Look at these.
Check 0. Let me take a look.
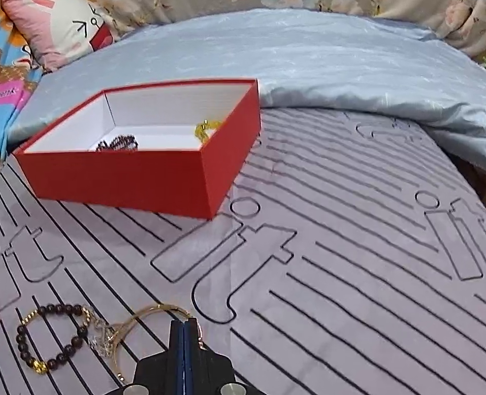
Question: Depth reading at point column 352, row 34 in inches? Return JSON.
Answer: {"value_in": 32.4}

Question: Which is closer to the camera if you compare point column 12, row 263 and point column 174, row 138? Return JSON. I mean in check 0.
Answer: {"value": "point column 12, row 263"}

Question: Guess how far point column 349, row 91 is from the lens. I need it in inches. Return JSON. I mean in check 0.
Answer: {"value_in": 16.4}

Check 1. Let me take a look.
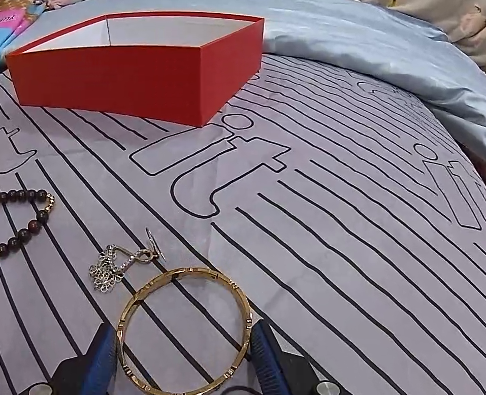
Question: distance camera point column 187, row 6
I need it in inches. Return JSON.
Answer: {"value_in": 21.7}

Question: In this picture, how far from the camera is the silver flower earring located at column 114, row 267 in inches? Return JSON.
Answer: {"value_in": 5.6}

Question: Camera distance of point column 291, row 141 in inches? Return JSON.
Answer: {"value_in": 9.4}

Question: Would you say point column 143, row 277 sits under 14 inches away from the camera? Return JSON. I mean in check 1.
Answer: {"value": true}

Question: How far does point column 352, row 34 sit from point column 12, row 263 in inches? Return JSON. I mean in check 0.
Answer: {"value_in": 38.8}

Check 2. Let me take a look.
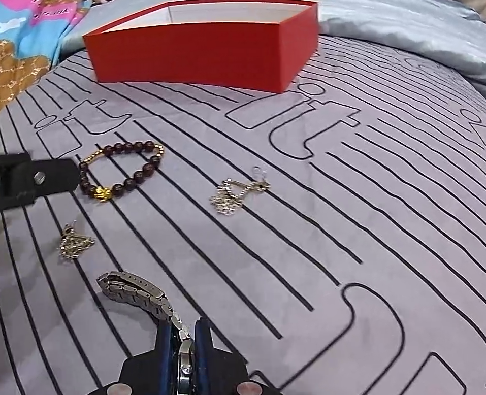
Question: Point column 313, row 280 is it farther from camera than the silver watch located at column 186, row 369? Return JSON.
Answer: {"value": true}

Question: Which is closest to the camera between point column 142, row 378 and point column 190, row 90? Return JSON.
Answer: {"value": "point column 142, row 378"}

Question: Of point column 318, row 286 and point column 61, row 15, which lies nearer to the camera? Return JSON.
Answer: {"value": "point column 318, row 286"}

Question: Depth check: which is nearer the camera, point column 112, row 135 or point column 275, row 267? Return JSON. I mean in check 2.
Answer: {"value": "point column 275, row 267"}

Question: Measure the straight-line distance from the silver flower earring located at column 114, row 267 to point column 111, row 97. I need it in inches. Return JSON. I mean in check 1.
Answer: {"value_in": 6.6}

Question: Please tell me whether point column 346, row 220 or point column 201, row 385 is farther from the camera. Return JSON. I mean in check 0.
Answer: {"value": "point column 346, row 220"}

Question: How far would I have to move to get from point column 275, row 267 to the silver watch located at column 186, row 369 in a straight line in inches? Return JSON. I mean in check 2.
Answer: {"value_in": 2.7}

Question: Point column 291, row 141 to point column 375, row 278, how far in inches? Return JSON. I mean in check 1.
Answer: {"value_in": 4.9}

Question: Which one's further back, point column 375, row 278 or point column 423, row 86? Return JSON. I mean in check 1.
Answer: {"value": "point column 423, row 86"}

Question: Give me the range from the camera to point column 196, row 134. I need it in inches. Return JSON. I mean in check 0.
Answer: {"value_in": 15.2}

